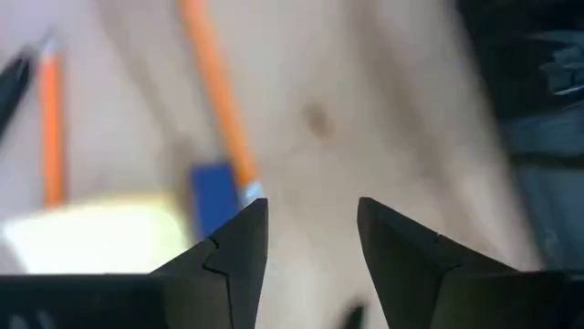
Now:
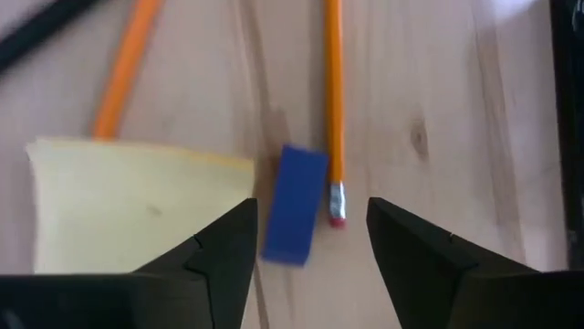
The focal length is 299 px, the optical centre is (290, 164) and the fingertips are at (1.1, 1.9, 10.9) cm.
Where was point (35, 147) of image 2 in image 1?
[6, 227]
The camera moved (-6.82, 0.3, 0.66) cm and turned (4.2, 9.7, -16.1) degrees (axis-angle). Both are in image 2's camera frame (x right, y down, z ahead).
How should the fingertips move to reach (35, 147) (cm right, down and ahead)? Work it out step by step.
In image 1: (6, 227)
Lens distortion: small
With the camera's turn undone = (6, 227) rotated by (-4.2, -9.7, 16.1) degrees = (-125, 158)
Shift in x = -125 - 35 = -160 px
Pixels from centre = -125 - 290 = -415 px
Depth = (focal length * move right - pixels from centre * move ahead) / shift = (299 * (-6.82) - (-415) * 0.66) / (-160) = (-2039.18 - (-273.9)) / (-160) = -1765.28 / (-160) = 11.0 cm
Right of the camera = (x - centre x) * depth / focal length = (35 - 290) * 11.0 / 299 = -9.4 cm
Down from the camera = (y - centre y) * depth / focal length = (147 - 164) * 11.0 / 299 = -0.6 cm
Offset = (right, down, depth) - fingertips = (-9.4, -0.6, 11.0) - (1.1, 1.9, 10.9) = (-10.5, -2.5, 0.1) cm
Between the fingers? no
